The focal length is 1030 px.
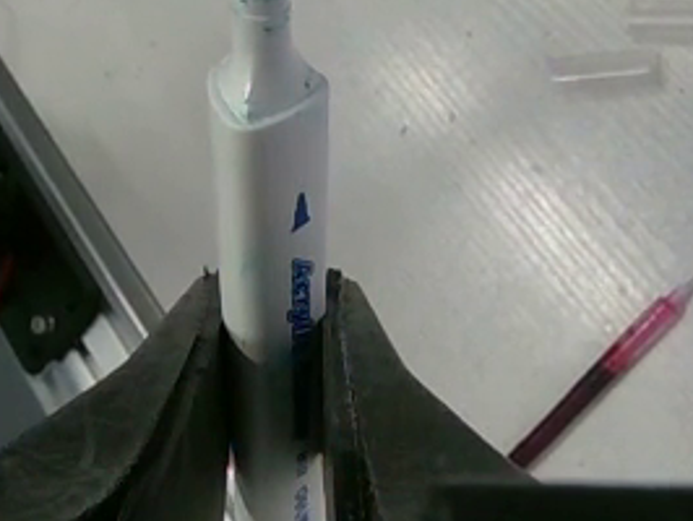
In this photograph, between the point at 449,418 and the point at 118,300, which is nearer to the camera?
the point at 449,418

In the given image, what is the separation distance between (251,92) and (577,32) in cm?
33.5

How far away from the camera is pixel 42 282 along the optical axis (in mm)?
565

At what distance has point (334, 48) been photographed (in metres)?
0.471

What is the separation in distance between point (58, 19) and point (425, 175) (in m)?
0.258

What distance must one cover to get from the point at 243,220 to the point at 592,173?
1.051 ft

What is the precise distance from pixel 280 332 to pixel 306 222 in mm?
17

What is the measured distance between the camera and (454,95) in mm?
439

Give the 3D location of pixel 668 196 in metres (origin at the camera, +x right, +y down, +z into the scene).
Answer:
(0.122, -0.025, 0.392)

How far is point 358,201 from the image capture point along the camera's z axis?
46.7 cm

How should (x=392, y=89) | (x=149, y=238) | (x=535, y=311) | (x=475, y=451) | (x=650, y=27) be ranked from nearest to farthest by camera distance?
(x=475, y=451)
(x=650, y=27)
(x=535, y=311)
(x=392, y=89)
(x=149, y=238)

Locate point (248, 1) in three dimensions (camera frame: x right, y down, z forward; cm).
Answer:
(-0.9, -2.4, 9.3)

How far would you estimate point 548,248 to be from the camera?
41.9 cm

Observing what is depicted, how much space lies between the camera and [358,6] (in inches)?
18.23

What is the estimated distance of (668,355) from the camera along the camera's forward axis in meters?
0.394

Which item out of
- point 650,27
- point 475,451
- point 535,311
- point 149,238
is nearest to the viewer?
point 475,451

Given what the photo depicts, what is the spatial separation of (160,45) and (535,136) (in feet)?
0.715

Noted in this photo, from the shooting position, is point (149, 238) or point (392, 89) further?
point (149, 238)

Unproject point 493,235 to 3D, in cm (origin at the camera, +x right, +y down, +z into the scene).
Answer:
(6.1, -1.1, 43.1)

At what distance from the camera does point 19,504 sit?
0.072 m

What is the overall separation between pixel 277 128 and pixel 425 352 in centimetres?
35.8

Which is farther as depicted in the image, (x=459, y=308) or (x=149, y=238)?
(x=149, y=238)

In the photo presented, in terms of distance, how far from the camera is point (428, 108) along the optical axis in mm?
446
